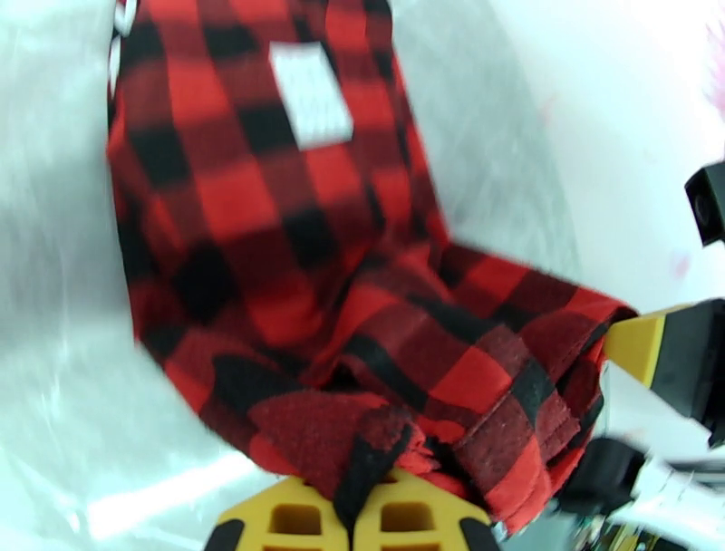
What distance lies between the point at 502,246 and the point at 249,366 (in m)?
0.317

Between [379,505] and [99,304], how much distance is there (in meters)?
0.183

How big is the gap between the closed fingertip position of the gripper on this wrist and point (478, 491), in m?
0.038

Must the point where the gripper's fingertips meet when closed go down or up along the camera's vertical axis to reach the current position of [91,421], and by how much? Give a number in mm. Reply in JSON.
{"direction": "down", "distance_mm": 29}

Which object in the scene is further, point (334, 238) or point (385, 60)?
point (385, 60)

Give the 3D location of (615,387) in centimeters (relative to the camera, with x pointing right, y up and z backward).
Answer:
(47.3, -18.6, -54.3)

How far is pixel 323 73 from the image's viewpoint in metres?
0.248

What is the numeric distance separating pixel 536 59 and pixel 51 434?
71.9 centimetres

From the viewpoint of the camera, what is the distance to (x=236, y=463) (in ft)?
0.686

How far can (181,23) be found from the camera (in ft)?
0.585

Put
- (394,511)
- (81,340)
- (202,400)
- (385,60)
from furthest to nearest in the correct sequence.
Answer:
(385,60), (81,340), (202,400), (394,511)

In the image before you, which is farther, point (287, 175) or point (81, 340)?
point (287, 175)

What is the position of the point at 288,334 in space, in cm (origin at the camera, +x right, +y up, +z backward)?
(-3.8, -2.9, -21.9)

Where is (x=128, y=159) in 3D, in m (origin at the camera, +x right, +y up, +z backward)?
(-0.118, 0.065, -0.164)

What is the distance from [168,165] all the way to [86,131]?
6.8cm

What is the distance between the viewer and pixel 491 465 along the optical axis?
9.6 centimetres

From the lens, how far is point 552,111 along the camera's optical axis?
0.484m

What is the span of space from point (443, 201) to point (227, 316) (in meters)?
0.211

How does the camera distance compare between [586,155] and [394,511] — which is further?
[586,155]

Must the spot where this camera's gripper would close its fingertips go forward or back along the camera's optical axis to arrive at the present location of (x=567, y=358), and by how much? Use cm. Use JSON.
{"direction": "forward", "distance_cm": 5.7}

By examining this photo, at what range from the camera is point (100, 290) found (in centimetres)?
17.4

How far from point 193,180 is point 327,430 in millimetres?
161

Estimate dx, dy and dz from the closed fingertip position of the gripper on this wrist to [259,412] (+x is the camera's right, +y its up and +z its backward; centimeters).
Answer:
(-2.8, 1.4, -0.7)

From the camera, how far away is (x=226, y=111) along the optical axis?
0.199 m

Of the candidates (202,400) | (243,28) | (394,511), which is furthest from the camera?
(243,28)

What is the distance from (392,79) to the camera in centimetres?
29.3

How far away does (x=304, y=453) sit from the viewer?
7.8 cm
